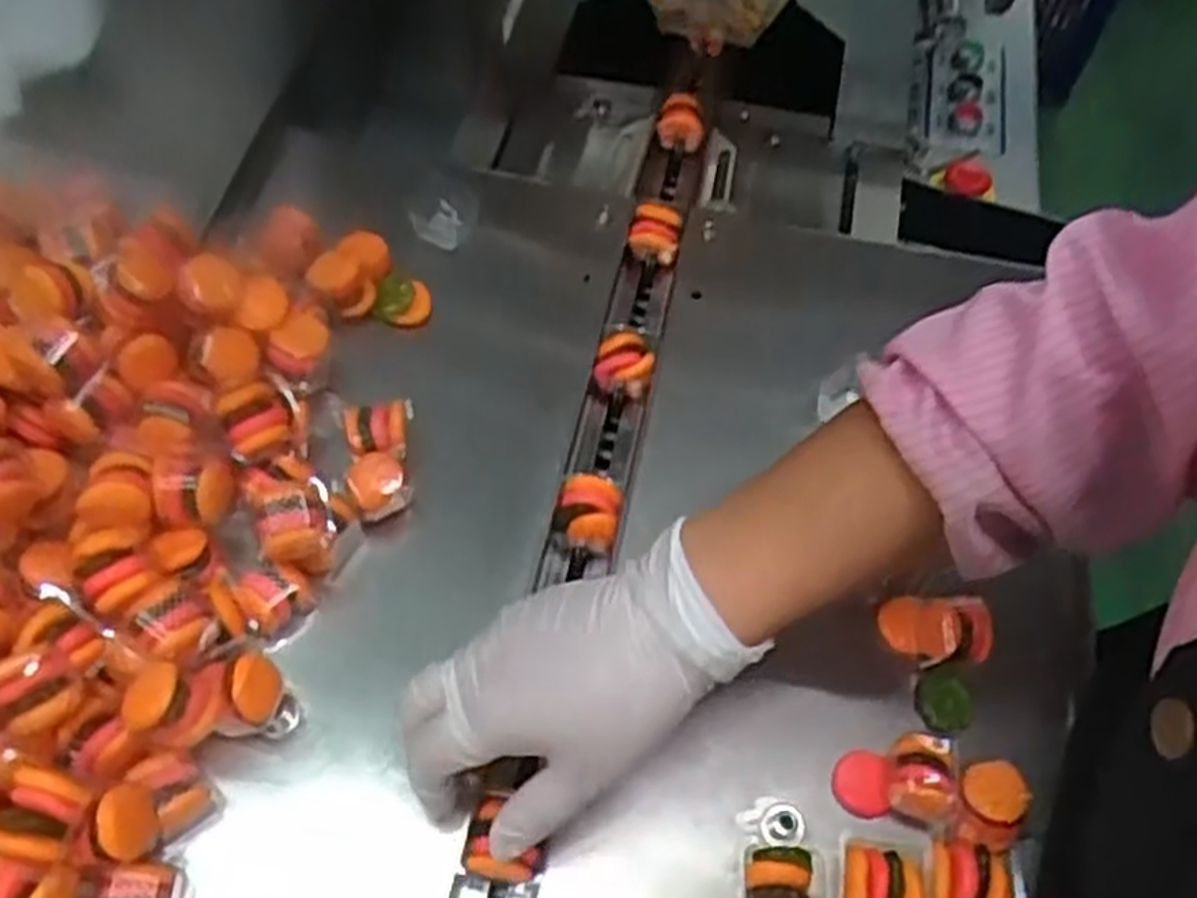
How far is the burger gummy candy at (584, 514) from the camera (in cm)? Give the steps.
Edge pixels: (591, 472), (591, 553)
True size ≈ 4.2 cm
Size in the image = 553 - 472 = 81 px
Focal length ≈ 1070 px
Depth = focal length × true size / size in the image = 1070 × 4.2 / 81 = 55.5 cm
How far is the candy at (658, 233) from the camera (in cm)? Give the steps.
Edge pixels: (660, 200), (660, 265)
True size ≈ 4.1 cm
Size in the image = 265 - 200 = 65 px
Depth = focal length × true size / size in the image = 1070 × 4.1 / 65 = 67.5 cm
